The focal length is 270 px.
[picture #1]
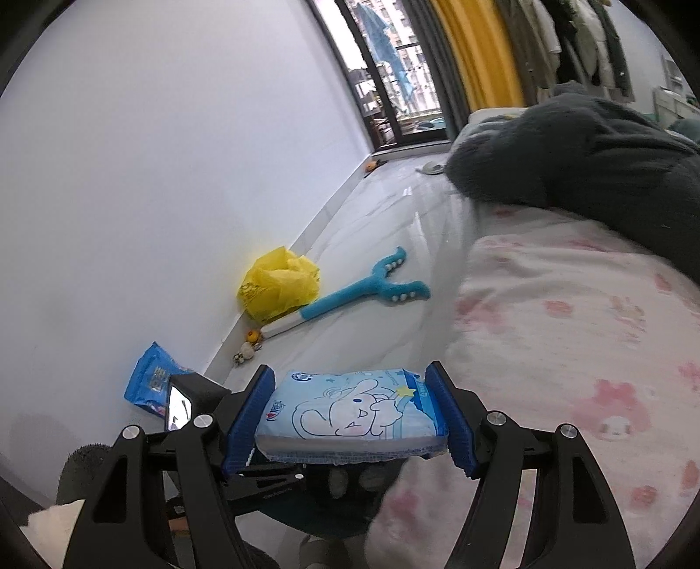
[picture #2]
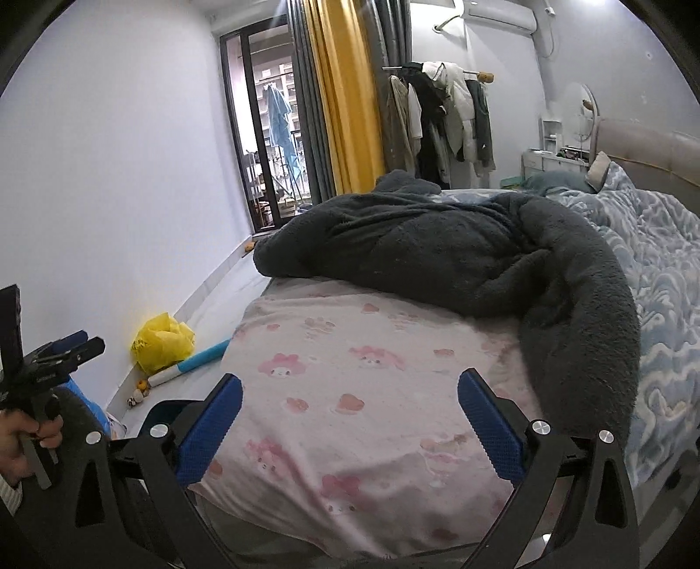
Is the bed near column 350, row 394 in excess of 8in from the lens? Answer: yep
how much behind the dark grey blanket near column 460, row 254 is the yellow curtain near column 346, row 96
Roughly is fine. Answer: approximately 49in
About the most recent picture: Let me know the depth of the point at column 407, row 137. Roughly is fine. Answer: approximately 64in
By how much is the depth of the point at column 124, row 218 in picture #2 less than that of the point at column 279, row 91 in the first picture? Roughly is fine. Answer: 8in
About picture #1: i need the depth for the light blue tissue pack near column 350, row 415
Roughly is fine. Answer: approximately 4in
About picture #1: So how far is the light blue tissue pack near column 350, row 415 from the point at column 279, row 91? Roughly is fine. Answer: approximately 63in
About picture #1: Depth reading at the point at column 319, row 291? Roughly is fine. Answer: approximately 43in
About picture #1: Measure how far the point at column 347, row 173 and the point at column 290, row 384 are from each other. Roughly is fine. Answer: approximately 74in
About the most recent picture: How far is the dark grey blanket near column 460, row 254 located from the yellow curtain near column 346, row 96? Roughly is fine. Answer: approximately 76in
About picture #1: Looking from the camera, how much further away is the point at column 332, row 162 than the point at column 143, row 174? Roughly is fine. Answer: approximately 38in
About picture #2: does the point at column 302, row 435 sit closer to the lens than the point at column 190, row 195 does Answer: yep
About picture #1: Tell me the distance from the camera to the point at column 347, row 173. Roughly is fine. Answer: approximately 69in
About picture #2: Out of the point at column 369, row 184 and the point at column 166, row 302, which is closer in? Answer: the point at column 166, row 302
